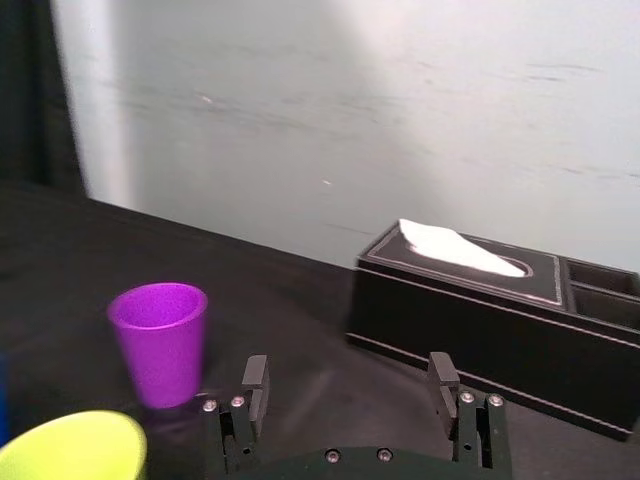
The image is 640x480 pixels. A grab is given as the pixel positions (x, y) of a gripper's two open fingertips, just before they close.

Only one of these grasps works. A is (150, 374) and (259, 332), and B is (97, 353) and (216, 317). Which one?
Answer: B

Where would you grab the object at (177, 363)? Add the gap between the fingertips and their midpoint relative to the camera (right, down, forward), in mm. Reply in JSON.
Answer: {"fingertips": [[101, 348], [220, 326]], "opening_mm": 86, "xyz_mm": [-123, 70, 302]}

